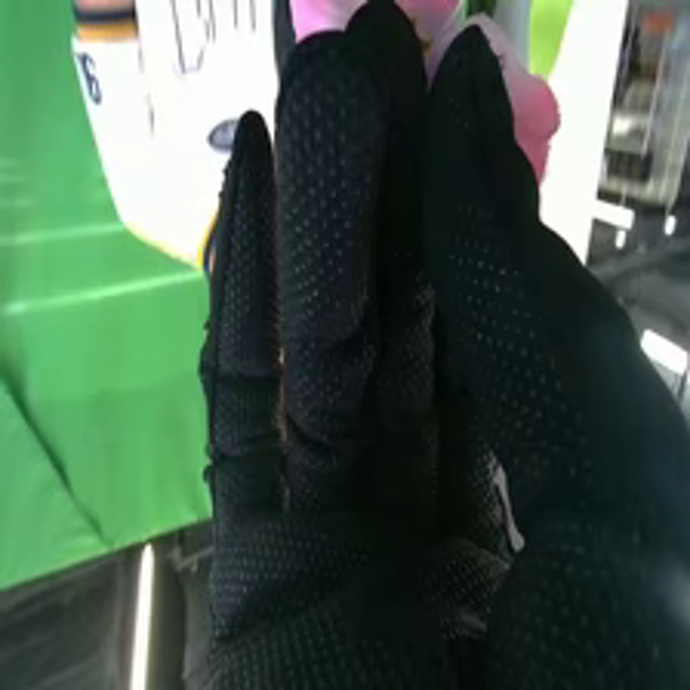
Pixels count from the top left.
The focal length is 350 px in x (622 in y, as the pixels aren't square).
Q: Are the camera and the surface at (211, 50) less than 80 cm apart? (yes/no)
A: yes
